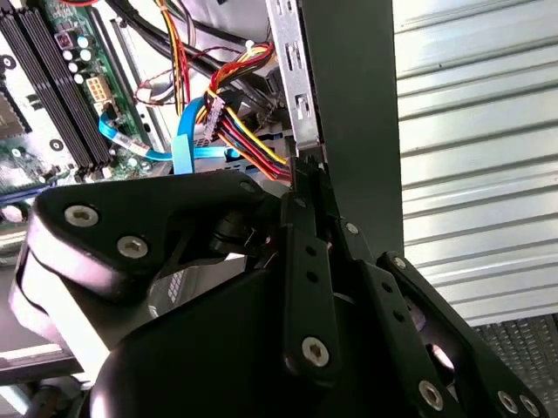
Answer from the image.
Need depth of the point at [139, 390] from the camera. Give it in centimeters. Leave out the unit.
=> 5
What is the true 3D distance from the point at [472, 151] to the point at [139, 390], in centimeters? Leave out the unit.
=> 39
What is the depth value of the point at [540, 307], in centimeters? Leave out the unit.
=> 48
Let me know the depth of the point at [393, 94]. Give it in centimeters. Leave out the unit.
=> 16
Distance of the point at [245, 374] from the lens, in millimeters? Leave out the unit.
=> 63
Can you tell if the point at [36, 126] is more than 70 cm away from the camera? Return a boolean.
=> false
